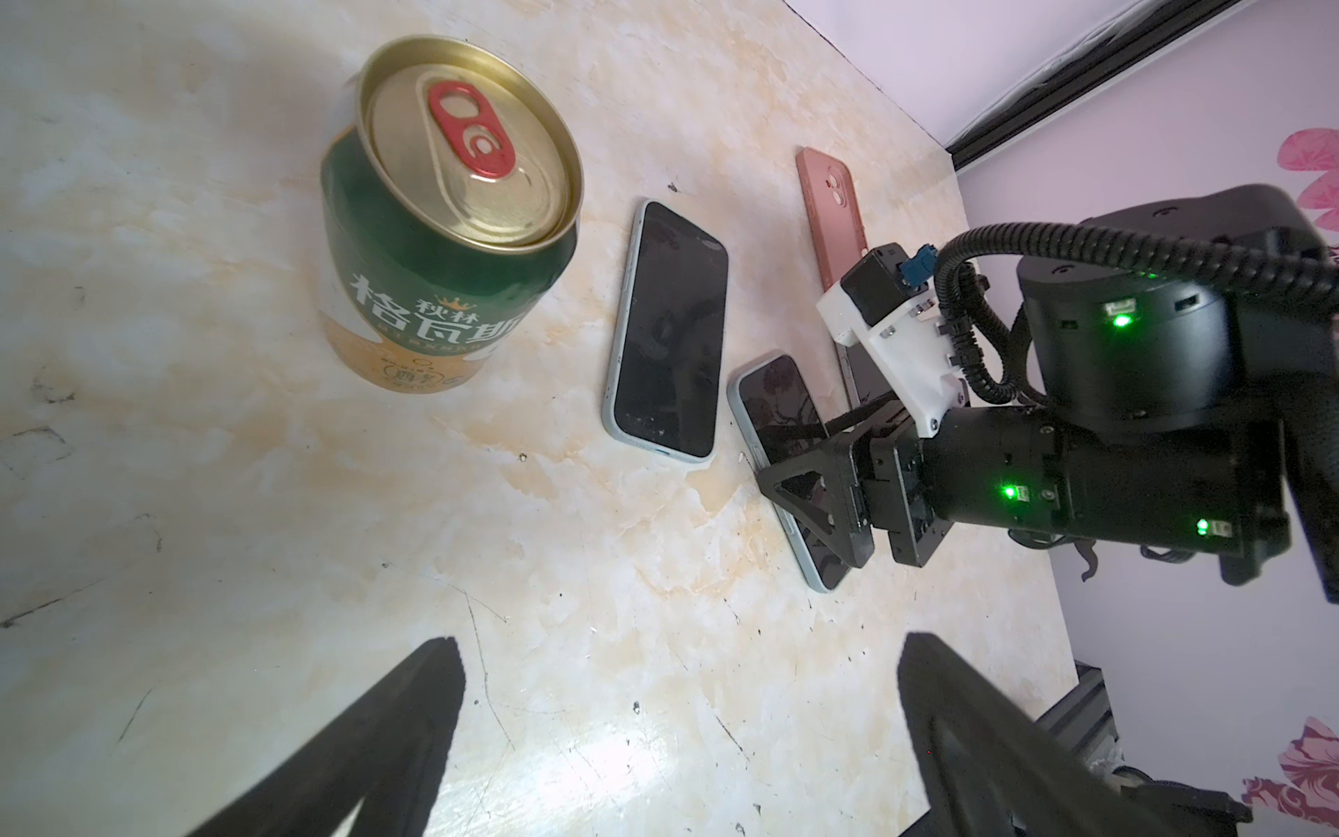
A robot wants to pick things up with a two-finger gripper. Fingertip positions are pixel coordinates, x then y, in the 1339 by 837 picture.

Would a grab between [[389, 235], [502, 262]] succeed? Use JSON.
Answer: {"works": false, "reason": "too_narrow"}

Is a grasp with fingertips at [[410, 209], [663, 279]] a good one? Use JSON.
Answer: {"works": false, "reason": "finger_hits_object"}

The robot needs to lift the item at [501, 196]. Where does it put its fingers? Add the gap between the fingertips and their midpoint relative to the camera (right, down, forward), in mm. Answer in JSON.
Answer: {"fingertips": [[284, 133], [582, 292]], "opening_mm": 84, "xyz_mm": [-66, -48, 138]}

